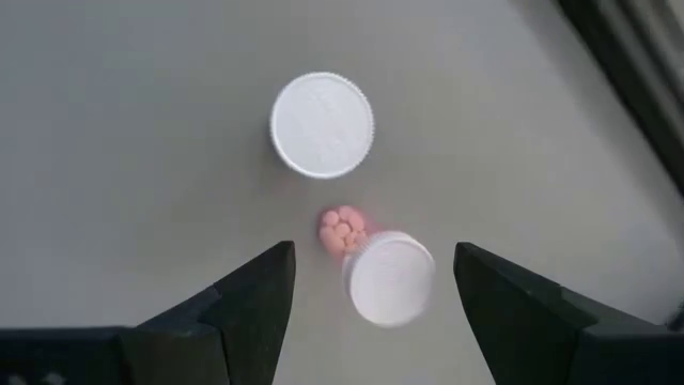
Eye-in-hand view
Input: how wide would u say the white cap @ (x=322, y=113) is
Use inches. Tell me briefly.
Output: Approximately 1.0 inches.
